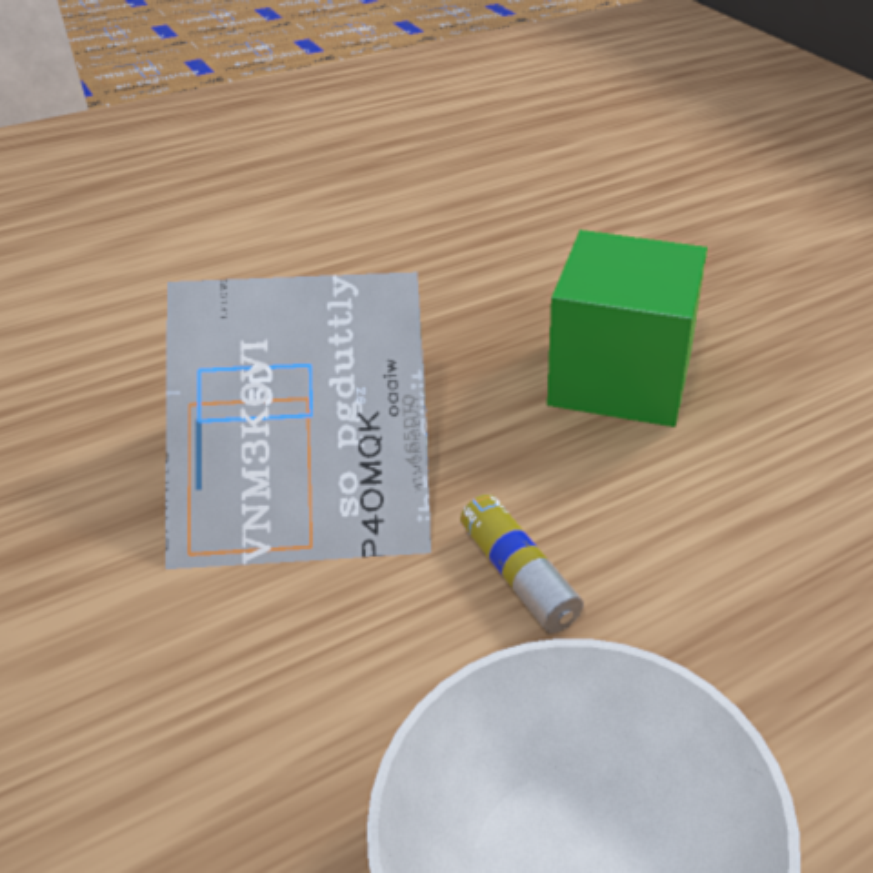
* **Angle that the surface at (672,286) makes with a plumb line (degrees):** 90
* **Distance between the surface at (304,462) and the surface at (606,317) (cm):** 14.7
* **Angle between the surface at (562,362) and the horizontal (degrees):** 90
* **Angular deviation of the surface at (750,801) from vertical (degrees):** 28
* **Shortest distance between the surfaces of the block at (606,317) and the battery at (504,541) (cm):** 8.0
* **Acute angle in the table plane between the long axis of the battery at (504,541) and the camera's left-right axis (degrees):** 62
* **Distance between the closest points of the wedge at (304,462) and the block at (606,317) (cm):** 5.9
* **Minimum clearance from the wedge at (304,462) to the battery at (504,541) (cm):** 1.3
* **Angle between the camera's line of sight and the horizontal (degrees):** 41
